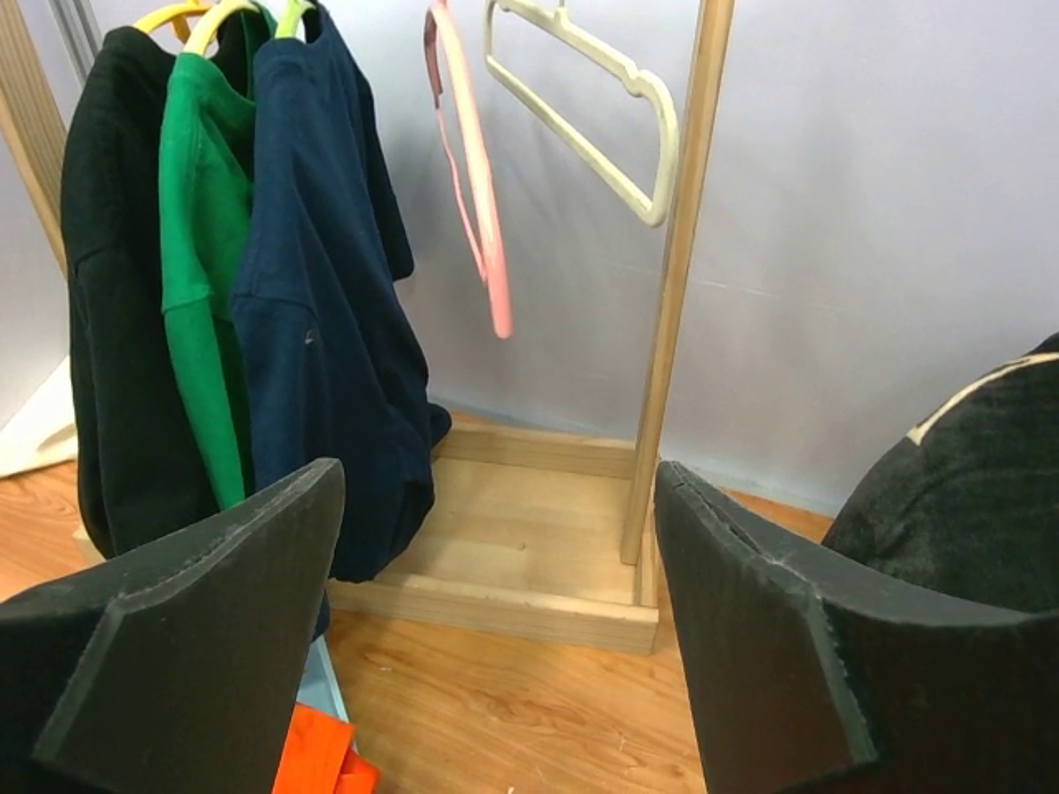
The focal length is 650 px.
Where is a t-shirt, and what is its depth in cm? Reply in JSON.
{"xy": [336, 364], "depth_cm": 37.5}
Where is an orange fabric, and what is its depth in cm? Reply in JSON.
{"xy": [318, 765], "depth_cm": 40.6}
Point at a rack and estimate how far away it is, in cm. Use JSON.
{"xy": [535, 545], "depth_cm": 68.2}
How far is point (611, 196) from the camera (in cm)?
65.5
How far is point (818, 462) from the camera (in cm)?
72.9
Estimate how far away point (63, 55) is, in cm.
78.5
